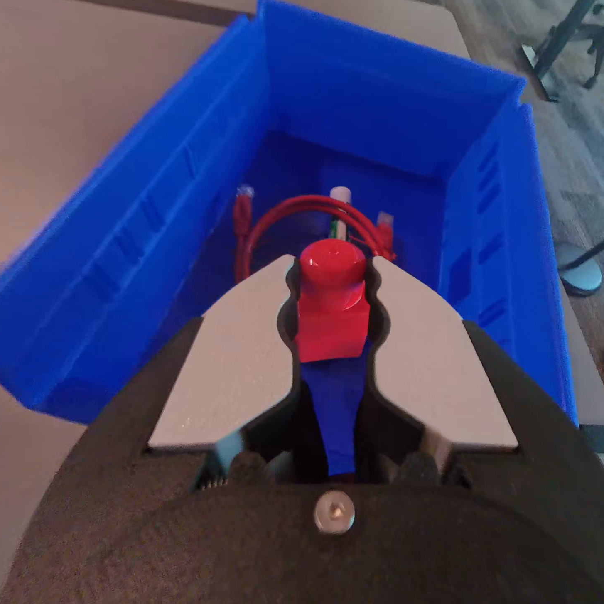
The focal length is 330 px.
farther item, the surface at x=511, y=19 vs the surface at x=126, y=57: the surface at x=511, y=19
the surface at x=595, y=22 depth value: 230.2 cm
the surface at x=595, y=22 → the surface at x=199, y=3 length: 362.6 cm
